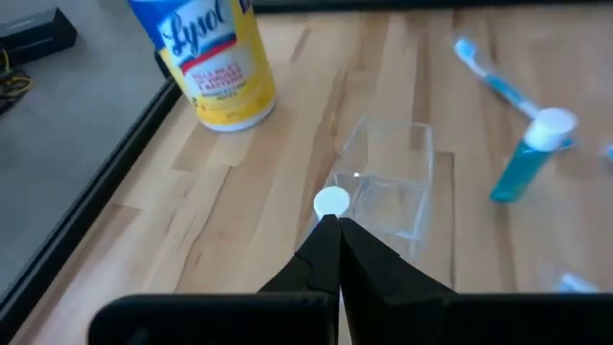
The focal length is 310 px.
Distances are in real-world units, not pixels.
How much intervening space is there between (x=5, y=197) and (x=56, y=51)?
61.83 inches

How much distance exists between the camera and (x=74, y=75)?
2.324 metres

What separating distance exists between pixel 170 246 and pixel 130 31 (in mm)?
3046

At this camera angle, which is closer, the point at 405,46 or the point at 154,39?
the point at 154,39

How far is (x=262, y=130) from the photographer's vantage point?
0.383m

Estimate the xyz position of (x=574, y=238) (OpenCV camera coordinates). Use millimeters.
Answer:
(219, 51, 253)

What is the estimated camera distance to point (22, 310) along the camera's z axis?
0.289 metres

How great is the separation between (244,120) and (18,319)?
0.955 ft

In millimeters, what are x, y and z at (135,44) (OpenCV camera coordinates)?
(-1409, -1066, 2493)

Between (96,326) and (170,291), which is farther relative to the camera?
(170,291)

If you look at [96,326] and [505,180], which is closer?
[96,326]

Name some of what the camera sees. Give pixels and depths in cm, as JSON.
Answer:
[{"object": "yellow canister", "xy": [212, 59], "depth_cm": 30.5}]

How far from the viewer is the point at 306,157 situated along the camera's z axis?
13.70 inches

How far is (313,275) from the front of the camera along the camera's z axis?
0.065 metres

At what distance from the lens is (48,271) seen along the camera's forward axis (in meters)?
0.306

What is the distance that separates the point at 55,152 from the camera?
1787 millimetres

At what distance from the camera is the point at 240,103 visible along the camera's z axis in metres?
0.355

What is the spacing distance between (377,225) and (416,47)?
0.928 ft
